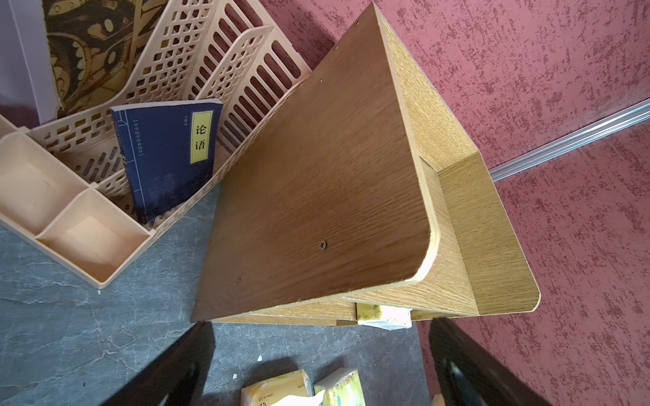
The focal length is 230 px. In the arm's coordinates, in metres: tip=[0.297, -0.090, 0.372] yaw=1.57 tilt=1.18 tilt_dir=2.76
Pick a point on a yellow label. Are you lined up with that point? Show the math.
Yellow label: at (201, 117)
Spot straight below the gripper: (149, 347)
Gap right in the picture ≈ -0.055 m (measured in the arm's xy plane; from this camera angle, the point appears right of the landing spot)
Gap up in the picture ≈ 0.268 m
Picture right, in the arm's axes = (cos(yaw), sin(yaw)) = (cos(1.57), sin(1.57)) = (0.001, 1.000)
Picture up, in the arm's axes = (-sin(yaw), cos(yaw)) = (-1.000, 0.001)
Move = gap right × picture right + gap up × picture up = -0.055 × (0.001, 1.000) + 0.268 × (-1.000, 0.001) = (-0.268, -0.055) m
Goal = tip + move = (0.297, -0.090) + (-0.268, -0.055) = (0.029, -0.145) m
Distance to move = √((-0.268)² + (-0.055)²) = 0.274 m
Lined up (within 0.02 m)? 0.274 ≥ 0.02, so no
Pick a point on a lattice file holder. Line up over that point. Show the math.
Lattice file holder: at (71, 203)
Spot straight below the gripper: (149, 347)
Gap right in the picture ≈ -0.137 m
Gap up in the picture ≈ 0.130 m
Picture right, in the arm's axes = (cos(yaw), sin(yaw)) = (cos(1.57), sin(1.57)) = (0.001, 1.000)
Picture up, in the arm's axes = (-sin(yaw), cos(yaw)) = (-1.000, 0.001)
Move = gap right × picture right + gap up × picture up = -0.137 × (0.001, 1.000) + 0.130 × (-1.000, 0.001) = (-0.130, -0.137) m
Goal = tip + move = (0.297, -0.090) + (-0.130, -0.137) = (0.167, -0.227) m
Distance to move = √((-0.130)² + (-0.137)²) = 0.189 m
Already lined up (within 0.02 m)? 0.189 ≥ 0.02, so no
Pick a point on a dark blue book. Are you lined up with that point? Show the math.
Dark blue book: at (165, 131)
Spot straight below the gripper: (149, 347)
Gap right in the picture ≈ -0.086 m (measured in the arm's xy plane; from this camera angle, the point appears right of the landing spot)
Gap up in the picture ≈ 0.230 m
Picture right, in the arm's axes = (cos(yaw), sin(yaw)) = (cos(1.57), sin(1.57)) = (0.001, 1.000)
Picture up, in the arm's axes = (-sin(yaw), cos(yaw)) = (-1.000, 0.001)
Move = gap right × picture right + gap up × picture up = -0.086 × (0.001, 1.000) + 0.230 × (-1.000, 0.001) = (-0.230, -0.086) m
Goal = tip + move = (0.297, -0.090) + (-0.230, -0.086) = (0.067, -0.176) m
Distance to move = √((-0.230)² + (-0.086)²) = 0.246 m
Lined up (within 0.02 m)? 0.246 ≥ 0.02, so no
